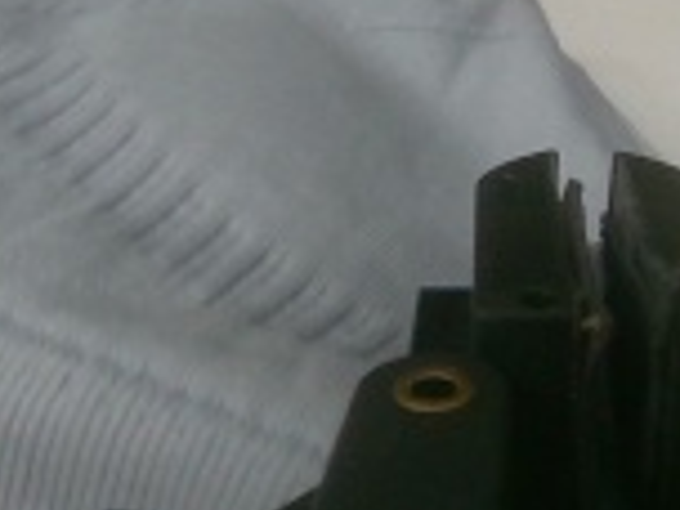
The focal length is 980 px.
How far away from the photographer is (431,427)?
68 millimetres

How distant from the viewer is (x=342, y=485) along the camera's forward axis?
2.51 inches

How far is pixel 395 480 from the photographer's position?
63 millimetres

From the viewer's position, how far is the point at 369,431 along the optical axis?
0.068m

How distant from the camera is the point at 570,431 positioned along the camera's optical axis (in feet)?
0.253

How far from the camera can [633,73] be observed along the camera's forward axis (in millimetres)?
292

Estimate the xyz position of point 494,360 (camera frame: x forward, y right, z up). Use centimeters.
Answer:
(7.7, 1.2, -0.8)

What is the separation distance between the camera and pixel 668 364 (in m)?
0.076

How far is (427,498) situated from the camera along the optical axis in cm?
6.1

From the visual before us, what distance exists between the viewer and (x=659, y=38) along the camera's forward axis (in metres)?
0.301
